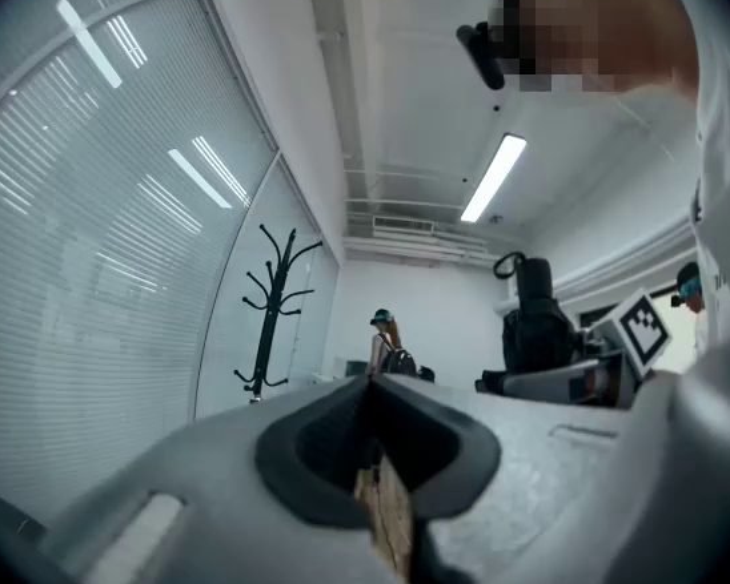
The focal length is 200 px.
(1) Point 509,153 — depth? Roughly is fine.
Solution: 1.3 meters
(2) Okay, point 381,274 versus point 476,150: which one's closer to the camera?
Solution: point 476,150
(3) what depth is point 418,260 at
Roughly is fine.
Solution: 3.4 meters
